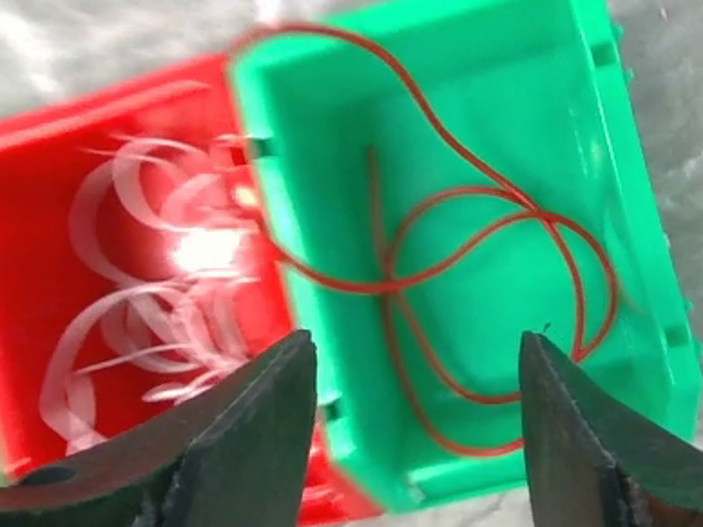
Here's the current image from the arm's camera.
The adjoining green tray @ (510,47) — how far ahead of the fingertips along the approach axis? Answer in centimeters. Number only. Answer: 15.6
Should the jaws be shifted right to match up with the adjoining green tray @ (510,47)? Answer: yes
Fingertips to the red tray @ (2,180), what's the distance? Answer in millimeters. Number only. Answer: 201
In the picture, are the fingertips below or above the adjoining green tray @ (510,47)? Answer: below
